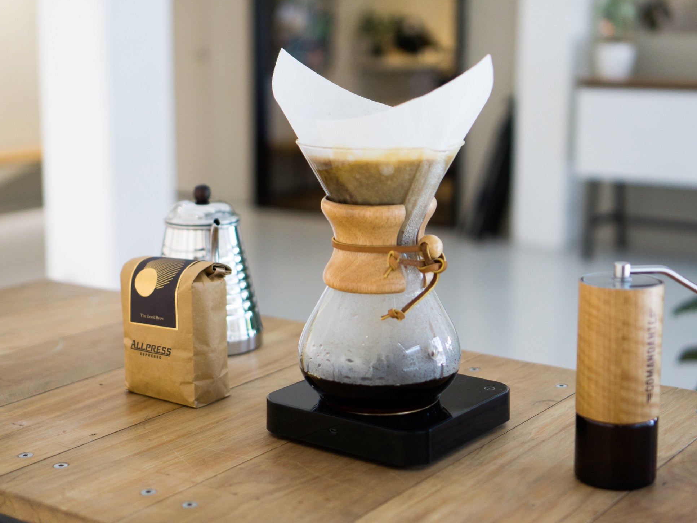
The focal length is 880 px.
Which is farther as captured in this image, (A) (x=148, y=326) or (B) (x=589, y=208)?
(B) (x=589, y=208)

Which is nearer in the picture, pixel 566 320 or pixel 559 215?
pixel 566 320

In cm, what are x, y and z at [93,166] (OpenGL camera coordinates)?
(-89, 33, -311)

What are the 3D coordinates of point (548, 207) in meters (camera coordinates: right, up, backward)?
(1.19, 0.32, -5.27)

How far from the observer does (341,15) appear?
22.3 feet

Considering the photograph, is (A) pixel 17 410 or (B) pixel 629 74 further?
(B) pixel 629 74

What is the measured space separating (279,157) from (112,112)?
3865mm

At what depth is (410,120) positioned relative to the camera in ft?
2.70

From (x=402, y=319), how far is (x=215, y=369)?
0.28m

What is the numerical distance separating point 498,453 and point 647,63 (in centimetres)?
481

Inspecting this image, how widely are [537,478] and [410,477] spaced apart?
0.12m

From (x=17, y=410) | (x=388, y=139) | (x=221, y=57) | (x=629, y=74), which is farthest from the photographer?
(x=221, y=57)

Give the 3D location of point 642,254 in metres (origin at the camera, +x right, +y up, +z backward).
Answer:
(1.72, 0.04, -5.15)

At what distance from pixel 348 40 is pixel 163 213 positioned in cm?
398

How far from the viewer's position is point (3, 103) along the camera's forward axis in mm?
5660

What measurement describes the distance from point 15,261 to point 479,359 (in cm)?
429

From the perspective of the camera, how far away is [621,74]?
16.2ft

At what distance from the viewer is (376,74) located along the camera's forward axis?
688 centimetres

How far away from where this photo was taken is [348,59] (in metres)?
6.89

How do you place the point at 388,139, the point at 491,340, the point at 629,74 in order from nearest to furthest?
the point at 388,139, the point at 491,340, the point at 629,74

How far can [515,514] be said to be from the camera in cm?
76

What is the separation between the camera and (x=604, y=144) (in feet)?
15.9

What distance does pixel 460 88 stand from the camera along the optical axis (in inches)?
32.7
